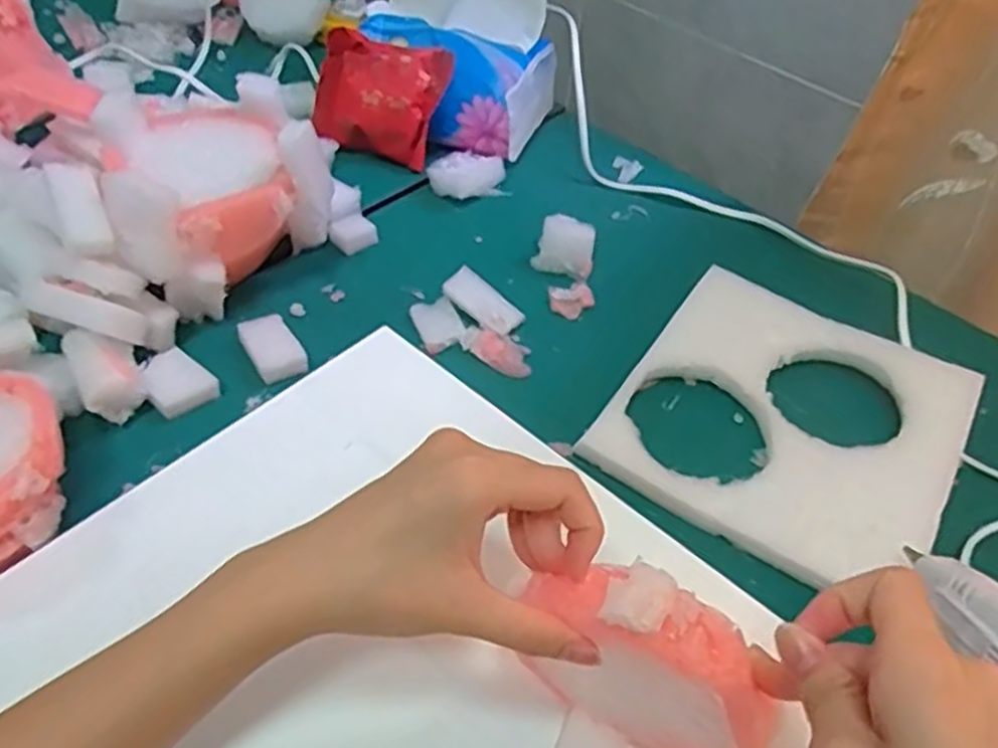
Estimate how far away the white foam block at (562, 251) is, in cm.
54.6
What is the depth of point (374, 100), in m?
0.582
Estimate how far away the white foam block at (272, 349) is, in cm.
46.7
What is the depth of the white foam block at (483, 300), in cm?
50.3
